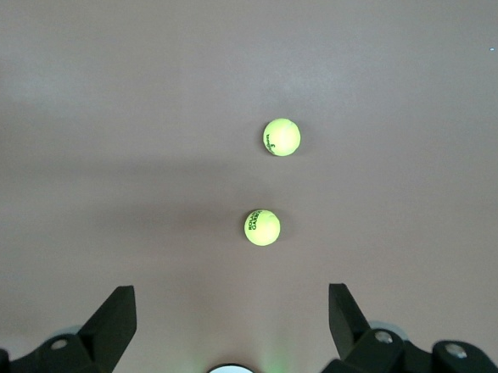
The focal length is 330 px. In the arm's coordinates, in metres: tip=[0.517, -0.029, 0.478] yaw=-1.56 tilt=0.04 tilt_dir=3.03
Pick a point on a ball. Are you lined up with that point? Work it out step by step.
Ball: at (281, 135)
Going straight down, the gripper lands at: (247, 162)
Offset right in the picture ≈ 0.061 m
Offset up in the picture ≈ 0.054 m
Picture right, in the arm's axes = (cos(yaw), sin(yaw)) = (cos(-1.56), sin(-1.56)) = (0.011, -1.000)
Picture up, in the arm's axes = (-sin(yaw), cos(yaw)) = (1.000, 0.011)
Move = offset right × picture right + offset up × picture up = 0.061 × (0.011, -1.000) + 0.054 × (1.000, 0.011) = (0.055, -0.060) m
Goal = tip + move = (0.517, -0.029) + (0.055, -0.060) = (0.572, -0.089) m
Length of the move = √(0.055² + (-0.060)²) = 0.081 m
Lined up (within 0.02 m)? 0.081 ≥ 0.02, so no
